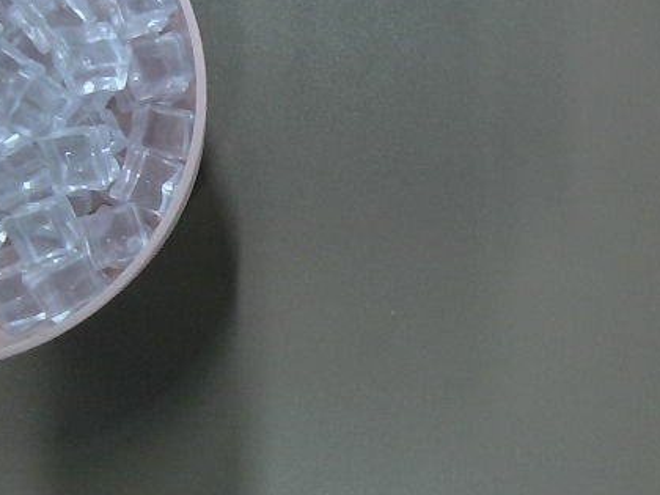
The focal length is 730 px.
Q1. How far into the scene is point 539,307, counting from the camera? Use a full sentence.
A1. The estimated depth of point 539,307 from the camera is 36.2 centimeters.

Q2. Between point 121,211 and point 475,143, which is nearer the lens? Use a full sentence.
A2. Between point 475,143 and point 121,211, the lens is nearest to point 121,211.

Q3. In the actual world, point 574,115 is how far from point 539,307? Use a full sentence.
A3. The distance separating point 574,115 and point 539,307 is roughly 10.1 centimeters.

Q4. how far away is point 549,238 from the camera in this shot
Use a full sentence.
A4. The camera sees point 549,238 at a depth of 36.4 centimeters.

